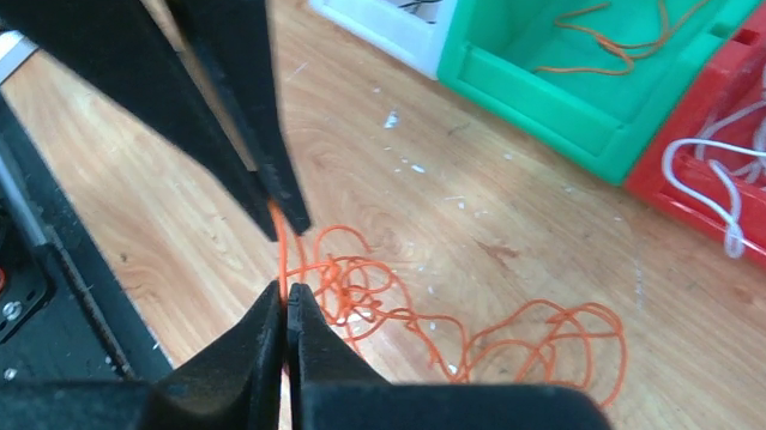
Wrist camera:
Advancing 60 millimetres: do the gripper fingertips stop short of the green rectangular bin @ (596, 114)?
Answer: Yes
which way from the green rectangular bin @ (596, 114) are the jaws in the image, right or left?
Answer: Left
